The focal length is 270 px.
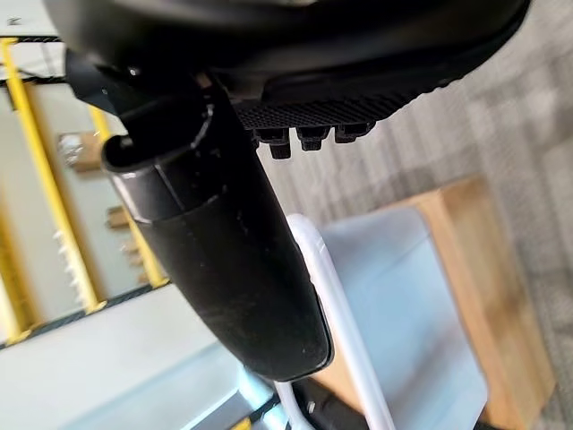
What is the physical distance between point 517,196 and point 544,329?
0.29 m

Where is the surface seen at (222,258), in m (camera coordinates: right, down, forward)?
(-0.014, 0.008, 0.062)

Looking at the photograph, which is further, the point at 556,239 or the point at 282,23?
the point at 556,239

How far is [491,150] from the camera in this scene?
1.798 feet

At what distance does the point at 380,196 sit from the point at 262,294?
0.82m

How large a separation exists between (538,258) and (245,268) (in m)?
0.70

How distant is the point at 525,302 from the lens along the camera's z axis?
558 mm

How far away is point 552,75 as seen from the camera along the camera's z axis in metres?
0.45

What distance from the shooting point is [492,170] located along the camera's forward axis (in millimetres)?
554

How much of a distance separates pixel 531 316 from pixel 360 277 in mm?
428

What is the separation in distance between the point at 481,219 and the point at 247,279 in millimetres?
646

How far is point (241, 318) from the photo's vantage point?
7.1 centimetres

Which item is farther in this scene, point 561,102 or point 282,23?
point 561,102

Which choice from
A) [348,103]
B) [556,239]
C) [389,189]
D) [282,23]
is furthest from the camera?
[389,189]

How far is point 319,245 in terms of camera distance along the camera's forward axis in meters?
0.40

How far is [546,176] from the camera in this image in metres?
0.49

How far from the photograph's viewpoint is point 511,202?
54.4 cm

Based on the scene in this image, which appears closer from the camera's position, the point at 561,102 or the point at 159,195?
the point at 159,195

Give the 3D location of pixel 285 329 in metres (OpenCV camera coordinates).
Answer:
(0.000, 0.030, 0.077)

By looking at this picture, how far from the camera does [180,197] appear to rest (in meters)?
0.05

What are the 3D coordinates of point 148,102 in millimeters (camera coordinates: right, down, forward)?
(-26, -23, 51)

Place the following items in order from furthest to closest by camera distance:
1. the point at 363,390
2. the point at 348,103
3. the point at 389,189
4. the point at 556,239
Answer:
1. the point at 389,189
2. the point at 556,239
3. the point at 363,390
4. the point at 348,103
